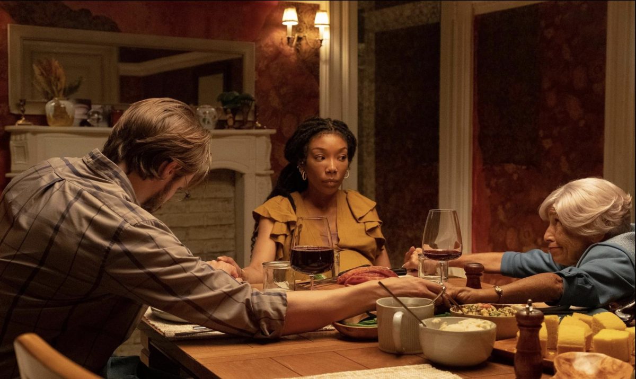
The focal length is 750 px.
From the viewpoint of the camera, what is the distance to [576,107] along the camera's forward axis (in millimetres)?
4875

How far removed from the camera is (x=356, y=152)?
5789mm

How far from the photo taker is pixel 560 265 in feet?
7.48

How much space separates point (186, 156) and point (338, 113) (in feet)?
13.0

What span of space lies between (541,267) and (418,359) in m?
1.00

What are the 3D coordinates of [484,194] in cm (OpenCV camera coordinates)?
(128, 4, 573)

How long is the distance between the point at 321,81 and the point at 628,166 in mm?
2290

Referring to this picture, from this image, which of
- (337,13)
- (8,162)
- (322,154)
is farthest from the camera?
(337,13)

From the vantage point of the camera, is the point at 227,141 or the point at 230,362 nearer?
the point at 230,362

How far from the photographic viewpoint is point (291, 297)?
5.44 ft

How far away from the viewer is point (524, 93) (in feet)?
17.3

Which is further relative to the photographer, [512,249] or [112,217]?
[512,249]

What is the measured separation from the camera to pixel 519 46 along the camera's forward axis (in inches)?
209

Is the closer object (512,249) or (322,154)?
(322,154)

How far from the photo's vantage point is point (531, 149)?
525 centimetres

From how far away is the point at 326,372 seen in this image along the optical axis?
55.3 inches

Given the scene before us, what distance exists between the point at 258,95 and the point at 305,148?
2.38 meters

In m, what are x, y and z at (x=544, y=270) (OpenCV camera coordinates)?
(0.71, 0.25, 2.33)

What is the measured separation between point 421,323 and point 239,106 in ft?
13.0

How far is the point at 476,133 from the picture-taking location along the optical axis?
18.9 ft

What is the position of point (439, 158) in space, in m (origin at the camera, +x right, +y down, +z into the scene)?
(0.97, -0.25, 6.00)

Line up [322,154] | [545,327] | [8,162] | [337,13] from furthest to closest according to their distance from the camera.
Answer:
1. [337,13]
2. [8,162]
3. [322,154]
4. [545,327]

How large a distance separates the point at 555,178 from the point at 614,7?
3.84 ft
